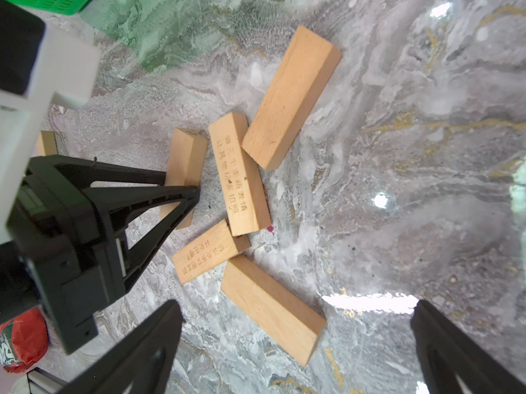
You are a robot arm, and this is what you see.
Q: How far in front of the end effector tip, along its axis, is the tan wood building block located at (311,58)?
A: 7.6 centimeters
Q: In which direction and by how much should the end effector translate sideways to align with the tan wood building block located at (311,58)?
A: 0.8 centimeters right
Q: up or down in the cam view to aim at the tan wood building block located at (311,58)
A: up
